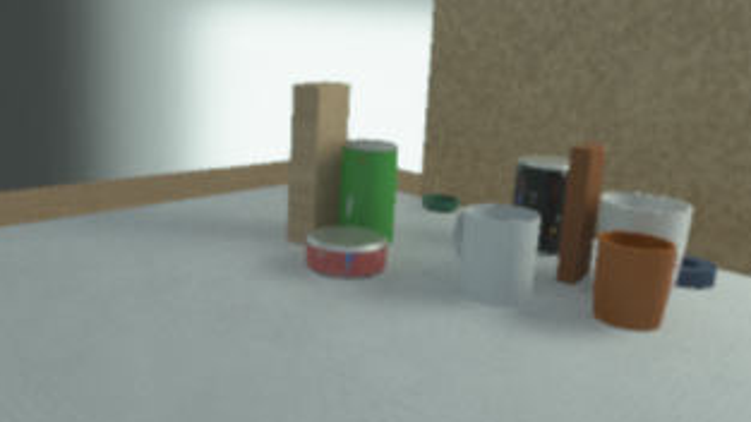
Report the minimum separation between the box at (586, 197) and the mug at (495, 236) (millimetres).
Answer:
52mm
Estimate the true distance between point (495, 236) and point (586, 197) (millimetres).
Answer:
129mm
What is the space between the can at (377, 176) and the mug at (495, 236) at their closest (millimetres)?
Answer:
96mm
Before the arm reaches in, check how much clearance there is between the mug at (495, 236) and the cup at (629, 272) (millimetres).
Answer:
54mm
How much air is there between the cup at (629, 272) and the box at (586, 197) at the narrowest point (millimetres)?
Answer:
51mm
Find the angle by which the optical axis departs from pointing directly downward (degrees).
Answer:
76 deg
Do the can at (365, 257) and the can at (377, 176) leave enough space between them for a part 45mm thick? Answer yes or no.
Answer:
No
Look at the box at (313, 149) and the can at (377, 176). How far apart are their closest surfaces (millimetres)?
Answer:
9mm
